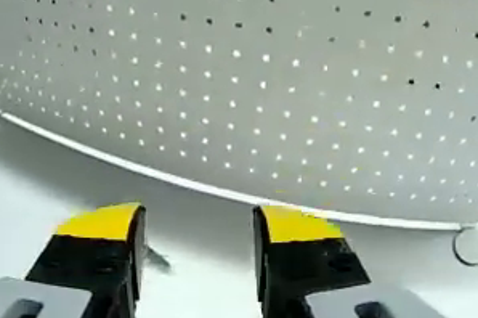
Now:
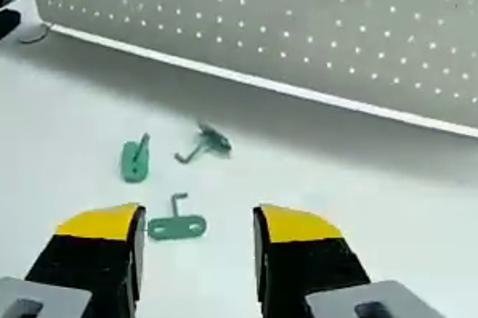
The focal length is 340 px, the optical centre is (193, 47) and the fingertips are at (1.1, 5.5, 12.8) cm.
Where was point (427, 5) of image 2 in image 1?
[387, 91]
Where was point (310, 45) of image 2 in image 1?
[257, 137]
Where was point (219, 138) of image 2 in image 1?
[159, 256]
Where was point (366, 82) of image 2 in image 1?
[320, 173]
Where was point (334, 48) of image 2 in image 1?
[283, 141]
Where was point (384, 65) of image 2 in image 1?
[339, 155]
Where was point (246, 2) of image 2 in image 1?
[188, 94]
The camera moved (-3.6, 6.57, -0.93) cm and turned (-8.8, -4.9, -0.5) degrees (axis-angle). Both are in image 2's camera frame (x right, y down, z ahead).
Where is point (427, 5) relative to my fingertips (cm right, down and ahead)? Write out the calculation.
Same point in image 1: (387, 91)
Lens distortion: too large to triangulate
Depth ≈ 26.3 cm
Right of the camera ≈ 22.0 cm
Down from the camera ≈ -4.0 cm
From the fingertips = (right, down, depth) - fingertips = (22.0, -4.0, 26.3) - (1.1, 5.5, 12.8) = (20.9, -9.5, 13.5) cm
Between the fingers? no
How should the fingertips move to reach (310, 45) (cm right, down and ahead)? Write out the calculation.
Same point in image 1: (257, 137)
Lens distortion: too large to triangulate
Depth ≈ 34.2 cm
Right of the camera ≈ 12.3 cm
Down from the camera ≈ -0.2 cm
From the fingertips = (right, down, depth) - fingertips = (12.3, -0.2, 34.2) - (1.1, 5.5, 12.8) = (11.2, -5.7, 21.4) cm
Between the fingers? no
